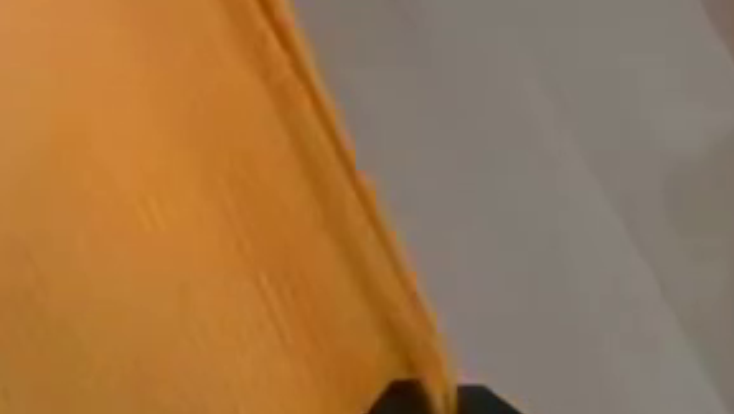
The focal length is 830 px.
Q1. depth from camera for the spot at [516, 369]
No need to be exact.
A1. 144 mm.

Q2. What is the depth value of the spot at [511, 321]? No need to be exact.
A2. 147 mm.

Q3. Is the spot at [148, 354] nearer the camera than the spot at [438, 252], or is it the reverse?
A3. The spot at [148, 354].

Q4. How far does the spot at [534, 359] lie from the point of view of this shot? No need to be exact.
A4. 145 mm.

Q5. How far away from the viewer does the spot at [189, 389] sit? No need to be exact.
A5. 127 mm.

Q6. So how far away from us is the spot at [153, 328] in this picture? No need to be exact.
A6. 129 mm.

